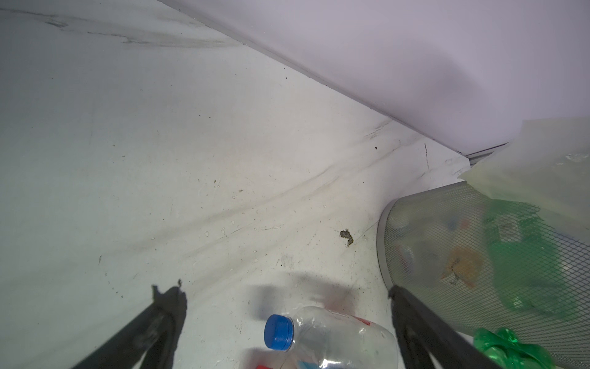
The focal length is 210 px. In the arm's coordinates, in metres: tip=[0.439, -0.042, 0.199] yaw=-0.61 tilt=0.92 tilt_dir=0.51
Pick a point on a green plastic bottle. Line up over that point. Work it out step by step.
Green plastic bottle: at (513, 355)
Where the gripper would land: (215, 273)
Gap right in the image ~ 0.272 m
Gap up in the image ~ -0.073 m
Image right, in the arm's axes = (cos(yaw), sin(yaw)) = (cos(-0.61), sin(-0.61)) = (0.820, -0.573)
Image up, in the arm's axes = (-sin(yaw), cos(yaw)) = (0.573, 0.820)
Move = gap right * image right + gap up * image up = 0.272 * (0.820, -0.573) + (-0.073) * (0.573, 0.820) = (0.181, -0.216) m
New position = tip + move = (0.439, -0.042) + (0.181, -0.216) = (0.620, -0.258) m
Distance to move = sqrt(0.181**2 + (-0.216)**2) = 0.282 m
Lined up before the move (within 0.02 m)? 0.282 >= 0.02, so no
